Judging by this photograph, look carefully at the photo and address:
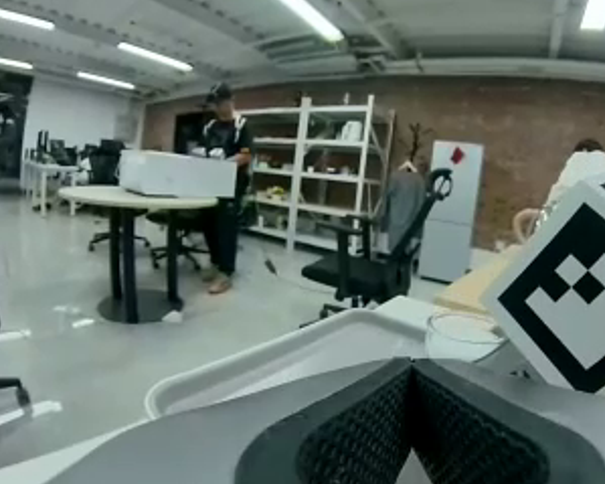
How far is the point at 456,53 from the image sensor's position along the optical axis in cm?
315.8

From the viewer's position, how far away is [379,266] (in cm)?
182.7

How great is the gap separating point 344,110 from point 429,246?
6.231ft

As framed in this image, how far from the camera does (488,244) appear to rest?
10.068 feet

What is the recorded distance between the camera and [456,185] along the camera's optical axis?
2.74m

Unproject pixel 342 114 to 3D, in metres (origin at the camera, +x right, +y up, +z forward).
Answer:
(0.448, 1.596, 3.652)

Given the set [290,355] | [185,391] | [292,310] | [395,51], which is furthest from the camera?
[395,51]

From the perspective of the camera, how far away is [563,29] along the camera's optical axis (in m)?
1.85

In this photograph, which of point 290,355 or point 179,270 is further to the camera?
point 179,270

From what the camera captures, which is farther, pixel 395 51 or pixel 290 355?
pixel 395 51

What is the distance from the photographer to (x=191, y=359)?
5.318 ft

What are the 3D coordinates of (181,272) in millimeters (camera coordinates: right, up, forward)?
(-1091, -276, 2856)

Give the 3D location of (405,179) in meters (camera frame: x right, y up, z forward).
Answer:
(1.062, 0.661, 3.049)

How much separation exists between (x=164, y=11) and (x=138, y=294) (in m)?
3.44

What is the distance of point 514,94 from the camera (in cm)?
265.1

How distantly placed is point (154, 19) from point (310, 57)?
7.280 ft

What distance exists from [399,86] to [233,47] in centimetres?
267.3

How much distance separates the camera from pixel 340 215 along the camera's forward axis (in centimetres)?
370.2

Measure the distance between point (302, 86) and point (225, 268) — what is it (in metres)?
3.28

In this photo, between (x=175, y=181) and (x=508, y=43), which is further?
(x=508, y=43)

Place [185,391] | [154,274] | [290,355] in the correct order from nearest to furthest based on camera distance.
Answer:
[185,391] → [290,355] → [154,274]

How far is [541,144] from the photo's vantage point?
255.5cm

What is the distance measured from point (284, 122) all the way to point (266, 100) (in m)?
0.79
